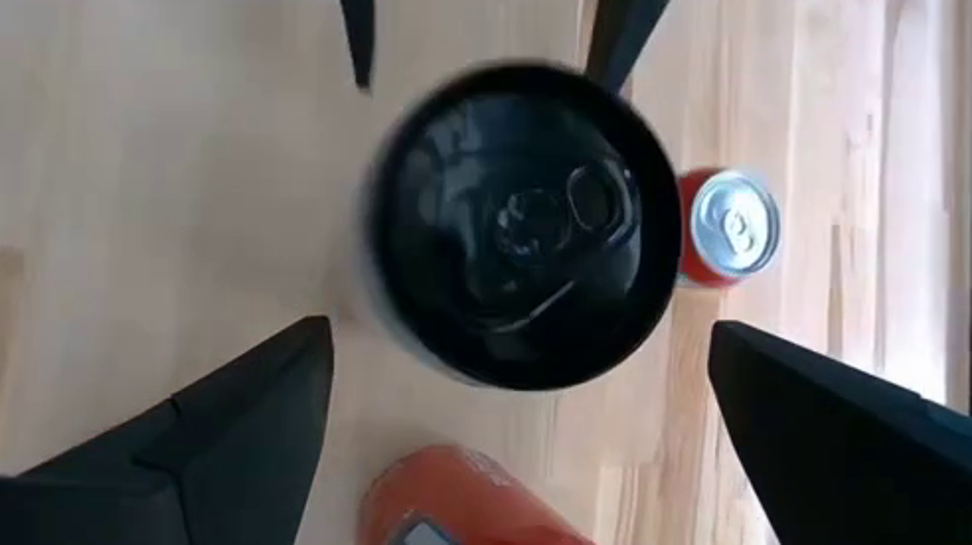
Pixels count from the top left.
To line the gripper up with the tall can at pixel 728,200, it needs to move 117 millimetres right.
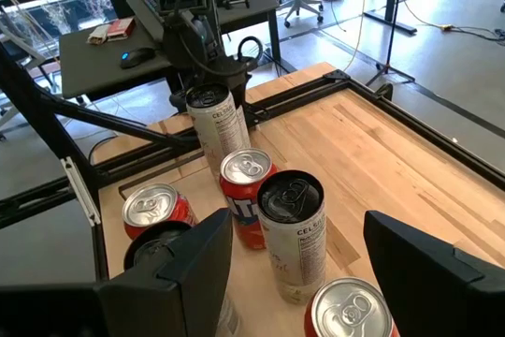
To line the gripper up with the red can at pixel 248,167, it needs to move 42 millimetres left.
